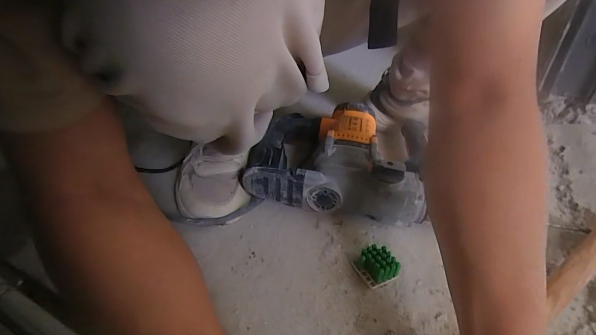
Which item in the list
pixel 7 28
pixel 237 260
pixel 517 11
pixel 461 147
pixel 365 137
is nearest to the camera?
pixel 7 28

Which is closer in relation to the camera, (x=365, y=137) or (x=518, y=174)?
(x=518, y=174)

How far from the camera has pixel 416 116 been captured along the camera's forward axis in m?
0.579

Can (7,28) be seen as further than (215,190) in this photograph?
No

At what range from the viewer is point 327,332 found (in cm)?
33.5

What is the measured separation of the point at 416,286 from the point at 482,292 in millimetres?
150

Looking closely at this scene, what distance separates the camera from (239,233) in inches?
17.49

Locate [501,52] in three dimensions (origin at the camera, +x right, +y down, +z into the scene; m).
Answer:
(0.154, -0.087, 0.243)

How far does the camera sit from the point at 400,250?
418mm

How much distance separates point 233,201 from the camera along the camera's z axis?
0.447 meters

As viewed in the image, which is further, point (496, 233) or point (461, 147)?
point (461, 147)

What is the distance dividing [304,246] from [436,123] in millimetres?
230

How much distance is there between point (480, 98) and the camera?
10.21 inches

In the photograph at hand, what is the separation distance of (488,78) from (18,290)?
54.8 cm

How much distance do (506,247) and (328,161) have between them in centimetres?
24.9

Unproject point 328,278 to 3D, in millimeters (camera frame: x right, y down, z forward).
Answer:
(37, 134, 388)

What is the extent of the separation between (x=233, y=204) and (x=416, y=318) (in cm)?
26.6

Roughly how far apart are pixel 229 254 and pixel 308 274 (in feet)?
0.349

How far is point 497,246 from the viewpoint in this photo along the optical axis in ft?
0.788

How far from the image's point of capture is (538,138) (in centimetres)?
24.8

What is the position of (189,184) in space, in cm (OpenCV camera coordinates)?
(-15.8, 2.4, 46.5)

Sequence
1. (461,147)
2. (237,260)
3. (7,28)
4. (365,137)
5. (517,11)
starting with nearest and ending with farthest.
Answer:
(7,28) → (517,11) → (461,147) → (237,260) → (365,137)

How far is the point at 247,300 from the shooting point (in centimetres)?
36.5
